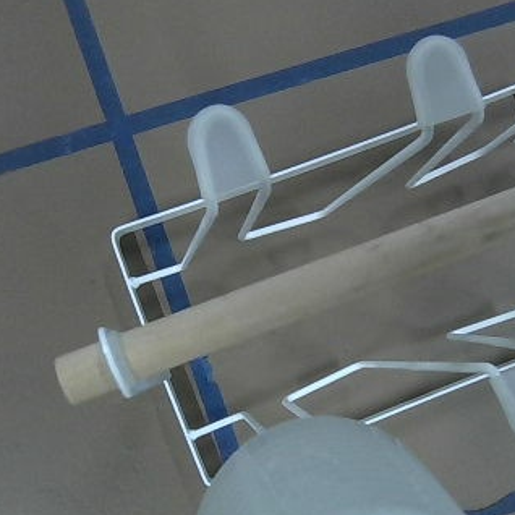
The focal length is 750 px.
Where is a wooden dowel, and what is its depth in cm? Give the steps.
Location: (463, 251)
Edge pixels: (466, 206), (482, 249)
Size in the image = sqrt((482 - 466)^2 + (249 - 206)^2) = 46 px
Physical size ≈ 1.2 cm
Depth = focal length * physical size / size in the image = 750 * 1.2 / 46 = 19.6 cm
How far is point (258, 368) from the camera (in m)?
0.372
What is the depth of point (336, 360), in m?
0.376
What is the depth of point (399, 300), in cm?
38.0
